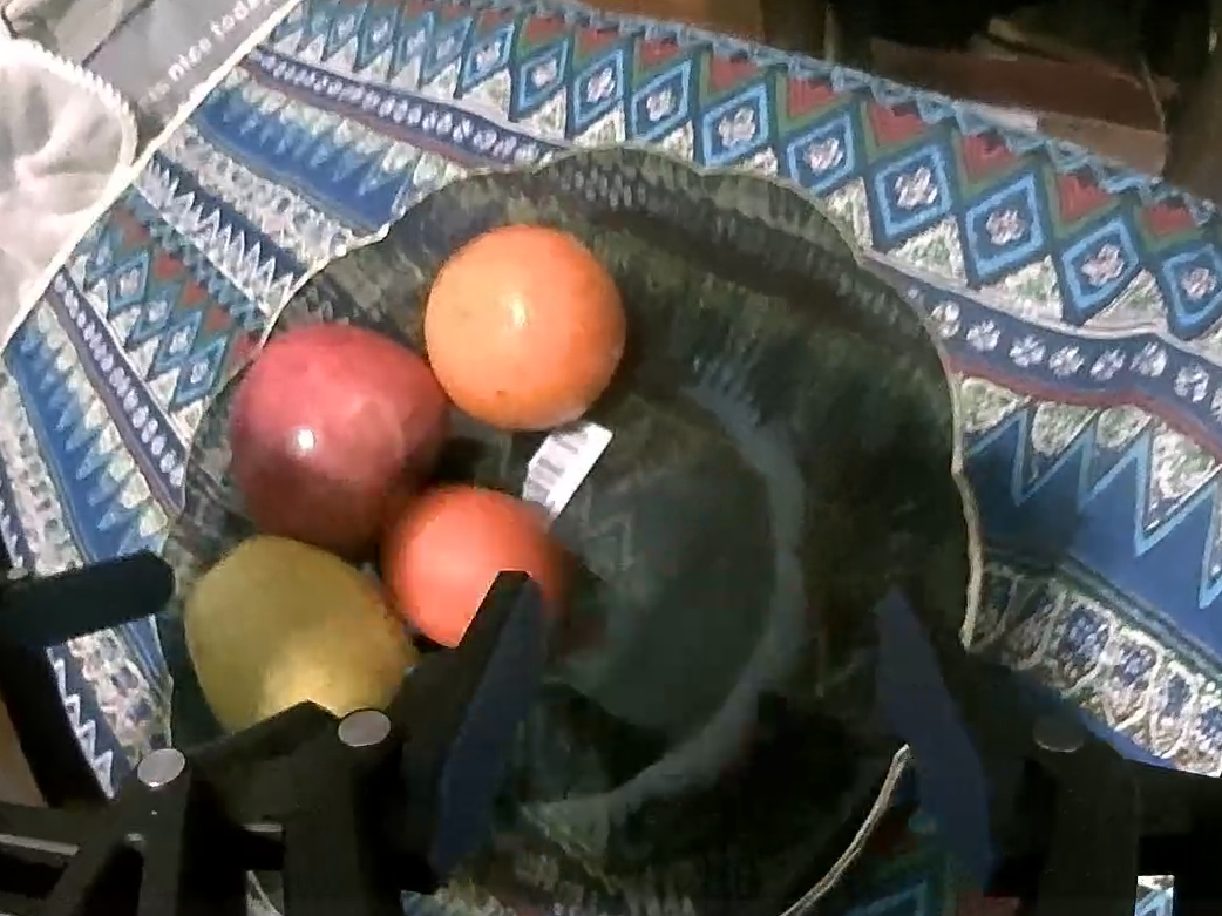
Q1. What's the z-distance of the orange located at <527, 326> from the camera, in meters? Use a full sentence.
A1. From the lens, the orange located at <527, 326> is about 0.198 meters away.

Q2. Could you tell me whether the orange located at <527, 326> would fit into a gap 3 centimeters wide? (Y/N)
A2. N

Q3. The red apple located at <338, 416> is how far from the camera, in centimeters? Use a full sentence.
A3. The red apple located at <338, 416> has a depth from the camera of 18.1 centimeters.

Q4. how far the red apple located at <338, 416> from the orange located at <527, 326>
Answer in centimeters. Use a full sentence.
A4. A straight line from the red apple located at <338, 416> to the orange located at <527, 326> would be 5.9 centimeters long.

